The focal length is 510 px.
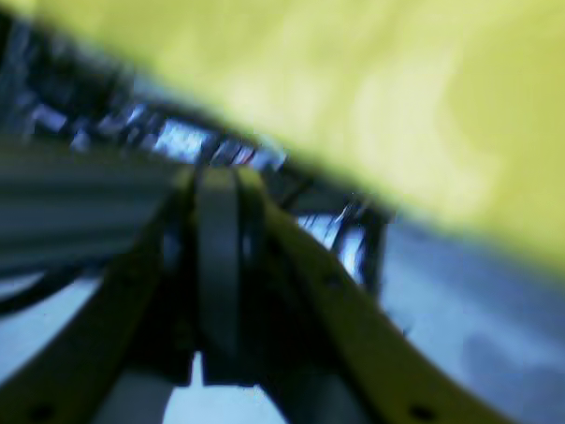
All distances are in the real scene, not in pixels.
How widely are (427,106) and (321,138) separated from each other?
0.043 metres

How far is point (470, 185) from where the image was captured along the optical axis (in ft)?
0.663

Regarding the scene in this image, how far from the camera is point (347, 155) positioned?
0.216 meters

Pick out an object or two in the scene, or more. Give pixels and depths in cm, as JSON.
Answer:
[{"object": "yellow table cloth", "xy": [514, 80], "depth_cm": 19.7}]

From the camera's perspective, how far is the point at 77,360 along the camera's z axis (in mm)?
64

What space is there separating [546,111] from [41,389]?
0.191 m

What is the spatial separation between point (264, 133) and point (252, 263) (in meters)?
0.140

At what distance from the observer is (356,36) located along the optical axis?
21.3cm

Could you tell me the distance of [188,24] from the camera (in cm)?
23.7

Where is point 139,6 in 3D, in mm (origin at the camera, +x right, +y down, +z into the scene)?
(-69, -99, 244)

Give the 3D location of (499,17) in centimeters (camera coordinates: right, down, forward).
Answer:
(7.7, -7.0, 19.8)

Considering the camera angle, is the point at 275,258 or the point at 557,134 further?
the point at 557,134

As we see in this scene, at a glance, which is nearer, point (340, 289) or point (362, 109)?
point (340, 289)

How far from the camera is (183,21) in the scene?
237 millimetres

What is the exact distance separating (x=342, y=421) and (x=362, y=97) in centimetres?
16.5

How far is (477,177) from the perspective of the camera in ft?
0.661

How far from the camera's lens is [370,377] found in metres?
0.065
